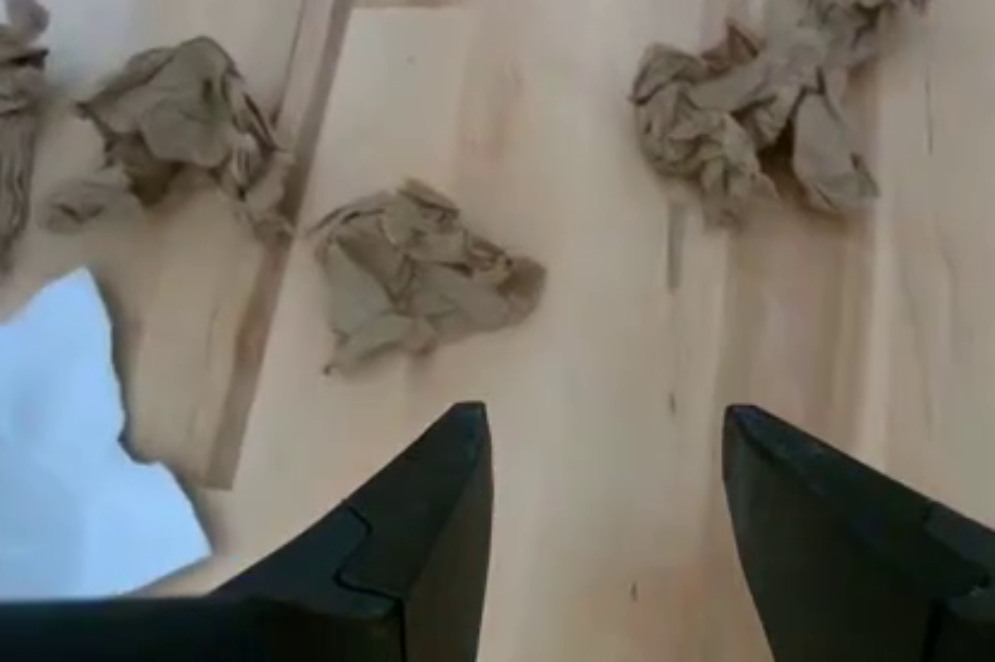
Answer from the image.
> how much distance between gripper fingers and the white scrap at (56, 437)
~19.9 centimetres
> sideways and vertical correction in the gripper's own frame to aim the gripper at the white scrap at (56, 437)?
left by 15.7 centimetres, down by 6.0 centimetres
